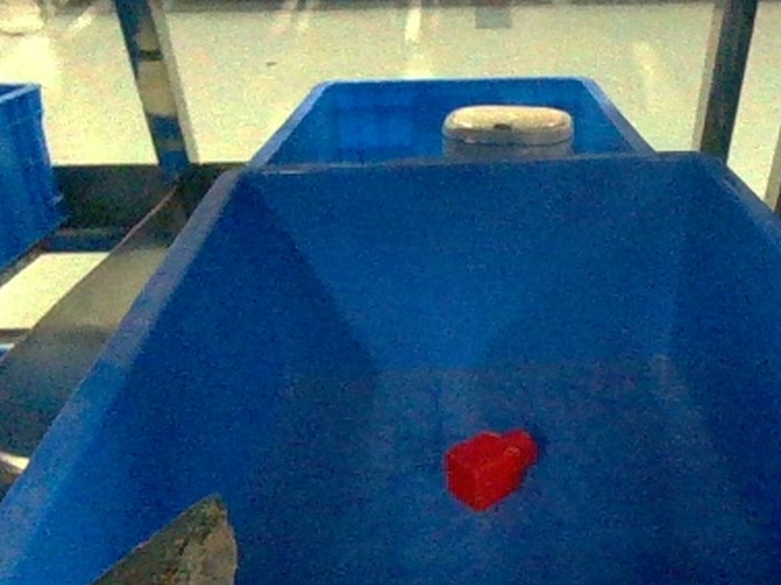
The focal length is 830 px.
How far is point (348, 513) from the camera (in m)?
0.526
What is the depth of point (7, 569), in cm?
25.3
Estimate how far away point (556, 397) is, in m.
0.639
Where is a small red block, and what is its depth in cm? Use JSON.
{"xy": [486, 468], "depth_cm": 51.6}
